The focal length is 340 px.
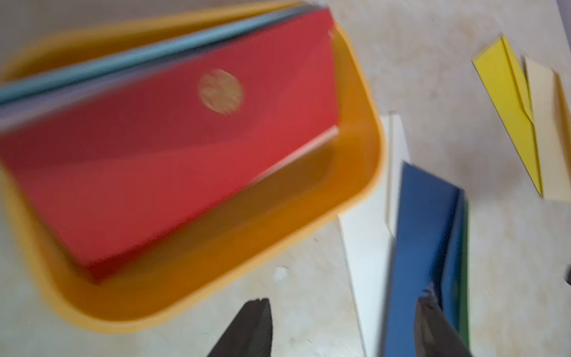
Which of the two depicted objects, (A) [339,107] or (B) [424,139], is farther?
(B) [424,139]

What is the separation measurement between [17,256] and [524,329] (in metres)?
0.53

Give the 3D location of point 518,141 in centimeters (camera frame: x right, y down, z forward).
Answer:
(35.8, -5.3, 47.8)

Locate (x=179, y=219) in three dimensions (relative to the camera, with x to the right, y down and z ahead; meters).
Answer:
(-0.072, 0.024, 0.263)

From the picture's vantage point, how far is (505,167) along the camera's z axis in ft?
1.50

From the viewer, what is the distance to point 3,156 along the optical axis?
184 mm

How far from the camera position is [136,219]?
241mm

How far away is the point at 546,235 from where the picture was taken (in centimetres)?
47.9

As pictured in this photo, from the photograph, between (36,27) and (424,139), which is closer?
(36,27)

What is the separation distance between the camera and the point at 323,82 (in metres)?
0.28

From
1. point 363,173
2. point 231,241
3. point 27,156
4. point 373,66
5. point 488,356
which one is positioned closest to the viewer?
point 27,156

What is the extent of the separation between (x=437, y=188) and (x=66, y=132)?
1.184ft

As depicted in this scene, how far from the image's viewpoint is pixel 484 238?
1.390 feet

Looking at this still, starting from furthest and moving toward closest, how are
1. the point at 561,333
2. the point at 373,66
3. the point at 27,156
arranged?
1. the point at 561,333
2. the point at 373,66
3. the point at 27,156

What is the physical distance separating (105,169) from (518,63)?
590 millimetres

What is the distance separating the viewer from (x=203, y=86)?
217 millimetres

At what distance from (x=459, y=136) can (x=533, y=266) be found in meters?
0.21

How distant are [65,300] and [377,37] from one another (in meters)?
0.36

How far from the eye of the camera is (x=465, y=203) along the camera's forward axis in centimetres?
41.2

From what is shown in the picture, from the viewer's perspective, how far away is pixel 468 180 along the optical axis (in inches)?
16.66

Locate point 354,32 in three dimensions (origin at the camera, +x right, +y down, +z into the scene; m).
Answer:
(0.080, -0.158, 0.370)

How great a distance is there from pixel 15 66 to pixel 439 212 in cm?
39.1

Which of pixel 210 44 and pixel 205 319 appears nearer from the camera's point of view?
pixel 210 44
